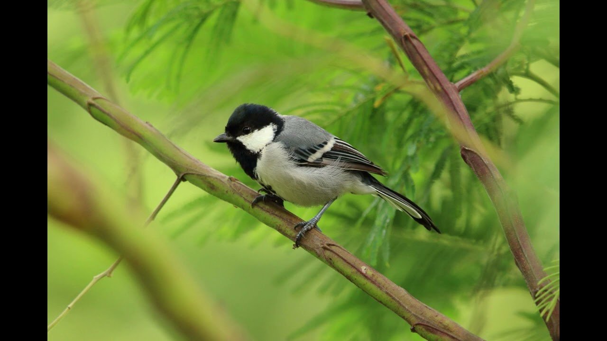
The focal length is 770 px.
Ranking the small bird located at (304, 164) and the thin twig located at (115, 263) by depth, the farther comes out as the small bird.
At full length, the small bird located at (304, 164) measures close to 13 centimeters.
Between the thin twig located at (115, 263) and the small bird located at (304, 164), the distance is 13 centimeters.
